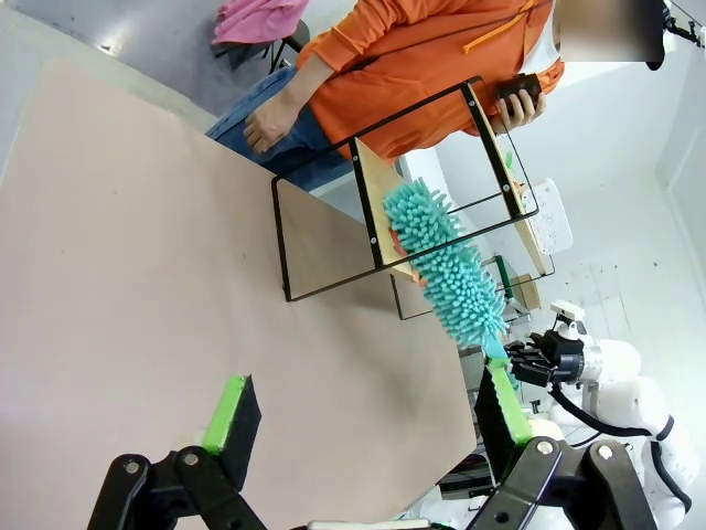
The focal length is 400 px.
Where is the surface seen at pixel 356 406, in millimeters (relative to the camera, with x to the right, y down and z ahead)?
(-7, 197, 628)

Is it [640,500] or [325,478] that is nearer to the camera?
[640,500]

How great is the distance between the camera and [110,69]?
1232 mm

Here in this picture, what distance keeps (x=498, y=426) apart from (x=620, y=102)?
3008mm

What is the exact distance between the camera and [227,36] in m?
1.789

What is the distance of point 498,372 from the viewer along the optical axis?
0.133 meters

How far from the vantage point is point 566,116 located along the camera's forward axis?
7.519ft

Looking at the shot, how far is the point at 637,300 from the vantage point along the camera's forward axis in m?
2.802

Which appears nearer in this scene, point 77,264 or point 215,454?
point 215,454

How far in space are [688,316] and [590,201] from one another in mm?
1379

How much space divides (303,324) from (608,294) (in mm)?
3221

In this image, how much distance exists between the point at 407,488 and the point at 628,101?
9.378 ft

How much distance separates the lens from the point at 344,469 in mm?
536

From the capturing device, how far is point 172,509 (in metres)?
0.089

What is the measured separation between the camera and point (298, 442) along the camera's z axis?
0.476 meters

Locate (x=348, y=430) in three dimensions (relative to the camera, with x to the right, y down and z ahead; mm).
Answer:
(-20, 220, 579)

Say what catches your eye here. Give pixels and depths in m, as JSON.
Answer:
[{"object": "shelf", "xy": [375, 215], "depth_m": 0.518}]
